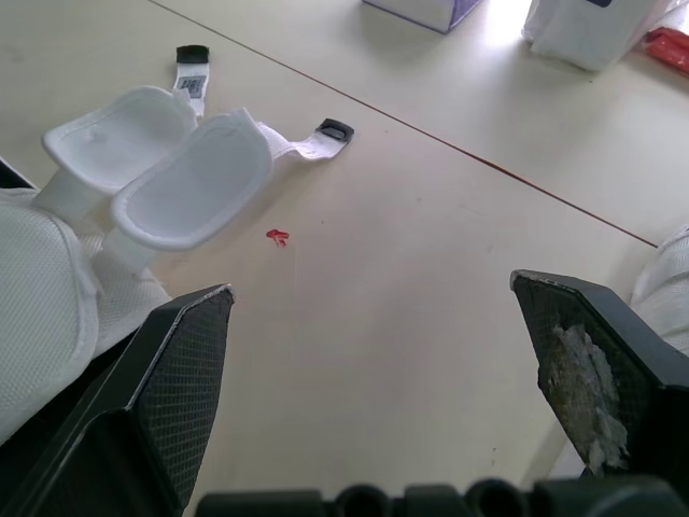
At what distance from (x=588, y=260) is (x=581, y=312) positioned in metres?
0.207

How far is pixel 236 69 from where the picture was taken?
322 mm

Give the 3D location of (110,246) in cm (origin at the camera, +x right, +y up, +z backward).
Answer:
(-10.8, 0.7, -18.8)

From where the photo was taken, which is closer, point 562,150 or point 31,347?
point 31,347

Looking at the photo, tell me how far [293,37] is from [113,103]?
6.92 inches

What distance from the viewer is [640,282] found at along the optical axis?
0.727 ft

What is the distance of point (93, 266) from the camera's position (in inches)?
7.24

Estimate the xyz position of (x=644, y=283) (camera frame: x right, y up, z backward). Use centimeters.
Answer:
(15.6, -1.2, -21.8)

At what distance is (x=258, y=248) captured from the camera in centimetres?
23.8

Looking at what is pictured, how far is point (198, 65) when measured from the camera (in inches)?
12.51

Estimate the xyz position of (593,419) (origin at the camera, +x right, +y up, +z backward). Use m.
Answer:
(0.041, -0.027, -0.069)

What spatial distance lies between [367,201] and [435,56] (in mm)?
173

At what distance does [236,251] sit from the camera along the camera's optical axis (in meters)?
0.236

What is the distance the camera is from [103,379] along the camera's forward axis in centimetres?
6.5

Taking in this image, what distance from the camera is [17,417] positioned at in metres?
0.145

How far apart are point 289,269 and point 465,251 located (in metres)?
0.104

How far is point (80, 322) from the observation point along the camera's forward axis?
164mm

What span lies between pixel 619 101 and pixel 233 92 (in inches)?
12.06

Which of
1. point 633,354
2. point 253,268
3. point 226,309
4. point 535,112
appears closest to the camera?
point 633,354

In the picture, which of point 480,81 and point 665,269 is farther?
point 480,81

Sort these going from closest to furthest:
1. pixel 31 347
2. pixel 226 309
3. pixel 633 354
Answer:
pixel 633 354
pixel 226 309
pixel 31 347

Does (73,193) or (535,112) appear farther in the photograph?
(535,112)

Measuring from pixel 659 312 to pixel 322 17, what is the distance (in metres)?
0.343
